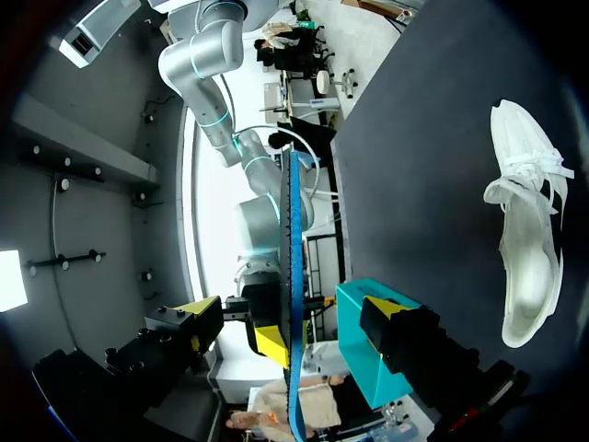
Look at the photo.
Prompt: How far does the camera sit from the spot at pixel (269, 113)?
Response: approx. 299.2 cm

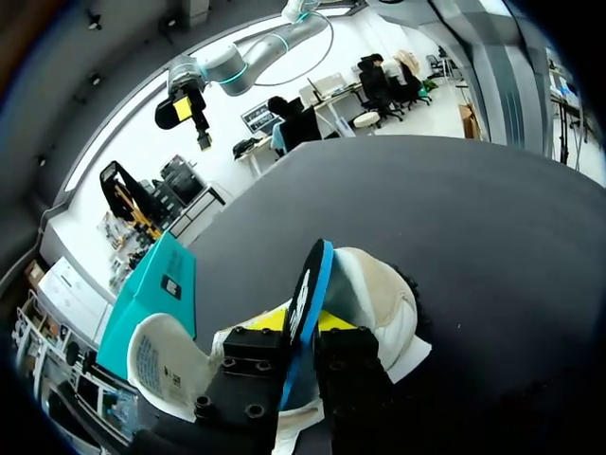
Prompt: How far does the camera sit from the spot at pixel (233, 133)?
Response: approx. 259.3 cm

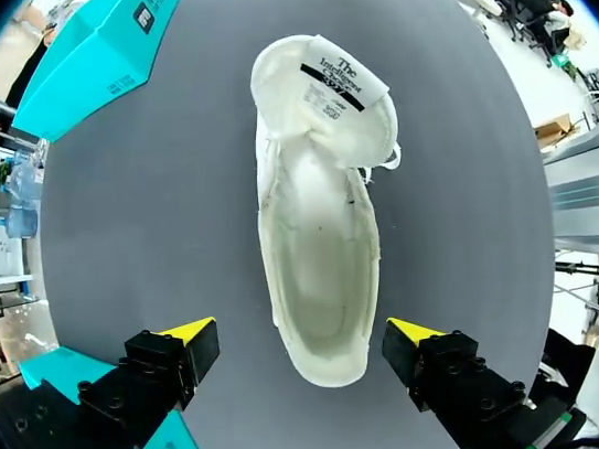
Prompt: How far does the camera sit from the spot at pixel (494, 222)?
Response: approx. 22.9 cm

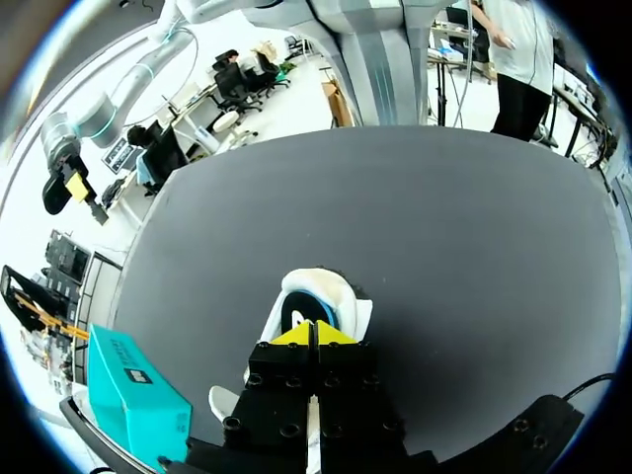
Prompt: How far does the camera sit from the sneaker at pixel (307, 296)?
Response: approx. 16.6 cm

